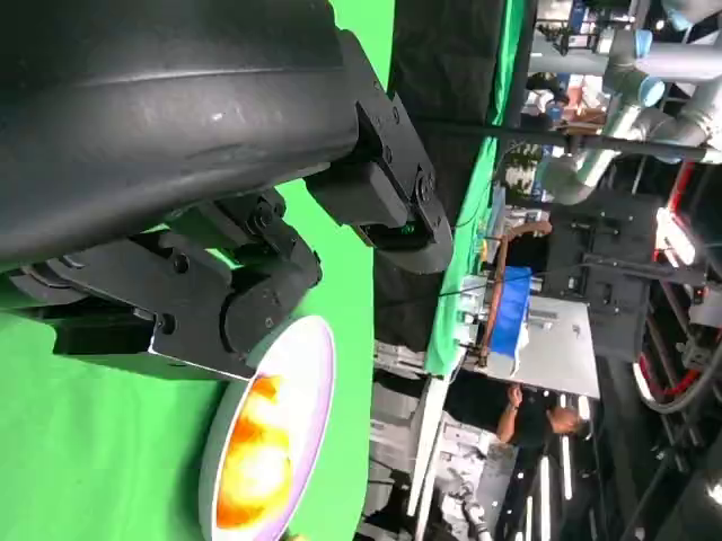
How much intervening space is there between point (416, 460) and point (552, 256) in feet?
5.27

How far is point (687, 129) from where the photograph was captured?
160.4cm

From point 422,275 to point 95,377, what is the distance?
3.134ft

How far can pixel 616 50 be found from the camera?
1.38 m

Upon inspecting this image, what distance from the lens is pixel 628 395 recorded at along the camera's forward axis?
19.503ft

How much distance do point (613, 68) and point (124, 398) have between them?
1.68 metres

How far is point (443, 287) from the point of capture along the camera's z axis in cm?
111.3

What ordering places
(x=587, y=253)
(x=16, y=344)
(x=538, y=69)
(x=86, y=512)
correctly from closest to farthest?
(x=16, y=344) < (x=86, y=512) < (x=538, y=69) < (x=587, y=253)

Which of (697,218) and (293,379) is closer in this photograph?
(293,379)

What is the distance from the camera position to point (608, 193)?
254.3 cm

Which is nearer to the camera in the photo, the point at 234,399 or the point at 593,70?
the point at 234,399

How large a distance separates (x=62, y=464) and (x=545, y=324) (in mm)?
1765

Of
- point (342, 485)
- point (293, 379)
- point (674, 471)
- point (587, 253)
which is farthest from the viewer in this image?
point (674, 471)

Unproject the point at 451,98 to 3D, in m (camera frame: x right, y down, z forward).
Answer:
(0.174, -0.360, 0.914)

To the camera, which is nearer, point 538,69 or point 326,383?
point 326,383

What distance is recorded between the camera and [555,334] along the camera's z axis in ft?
5.59

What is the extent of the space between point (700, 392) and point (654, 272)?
3155mm

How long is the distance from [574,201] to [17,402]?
1.76m

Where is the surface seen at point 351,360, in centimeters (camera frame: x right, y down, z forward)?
(-2.1, 11.9, 59.8)

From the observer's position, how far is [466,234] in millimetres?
1066

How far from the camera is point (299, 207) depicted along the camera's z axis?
1.221ft

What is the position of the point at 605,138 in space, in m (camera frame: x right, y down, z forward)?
(0.449, -0.255, 0.832)

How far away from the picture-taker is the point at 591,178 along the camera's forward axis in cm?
155.1
